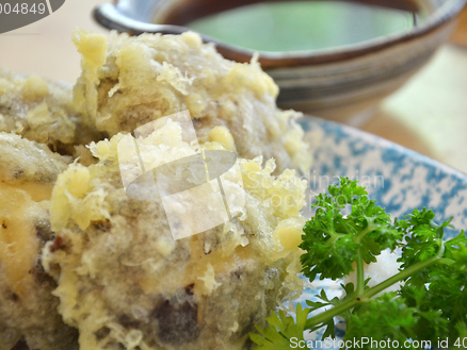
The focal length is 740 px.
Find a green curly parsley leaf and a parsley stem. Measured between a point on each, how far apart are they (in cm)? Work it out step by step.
Green curly parsley leaf: at (344, 232), depth ≈ 15.1 cm
Parsley stem: at (402, 276), depth ≈ 14.7 cm
Gap across the image ≈ 1.4 cm
Depth gap = 15.1 - 14.7 = 0.4 cm
Straight-line distance = √(gap across the image² + depth gap²) = √(1.4² + 0.4²) = 1.5 cm
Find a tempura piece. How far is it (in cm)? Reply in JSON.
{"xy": [186, 85], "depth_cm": 16.8}
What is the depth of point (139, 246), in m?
0.137
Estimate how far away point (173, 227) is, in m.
0.139
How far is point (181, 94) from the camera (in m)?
0.167
